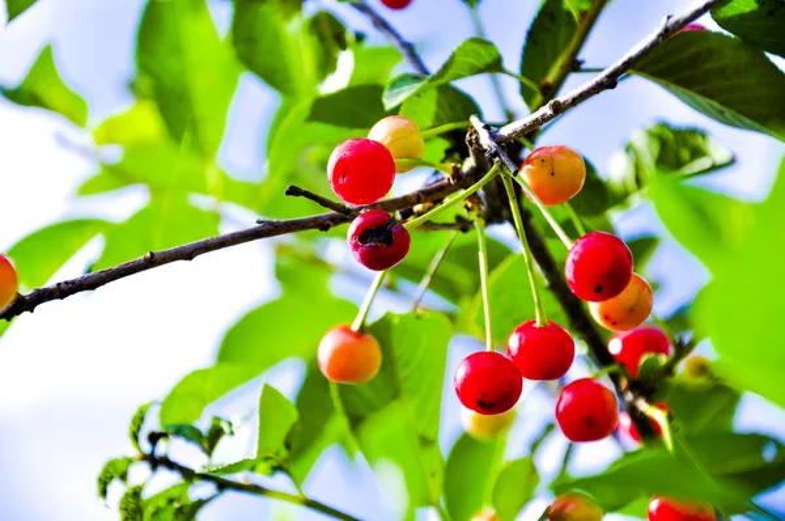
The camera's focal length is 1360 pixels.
Prompt: What's the span of the cherry stem at (526,253) along its longest direction?
Response: 1.6 inches

Prompt: width of the cherry at (598,266)?
Response: 0.7 inches

Prompt: How far does the cherry at (598,266) sit from the cherry stem at (526,253)?
Response: 1.0 inches

Prompt: What's the distance from my viewpoint to the cherry stem at (526,253)?
Response: 13.4 inches

